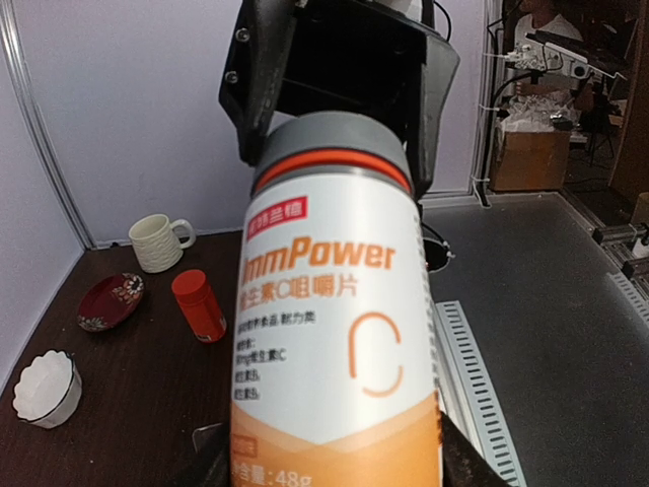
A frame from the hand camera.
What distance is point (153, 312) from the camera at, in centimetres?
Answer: 54.6 centimetres
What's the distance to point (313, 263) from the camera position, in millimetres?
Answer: 68 millimetres
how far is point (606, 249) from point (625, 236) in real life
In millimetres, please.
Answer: 73 millimetres
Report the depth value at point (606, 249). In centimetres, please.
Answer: 56.5 centimetres
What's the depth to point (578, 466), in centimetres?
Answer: 27.7 centimetres
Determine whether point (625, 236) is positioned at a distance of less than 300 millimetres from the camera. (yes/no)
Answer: no
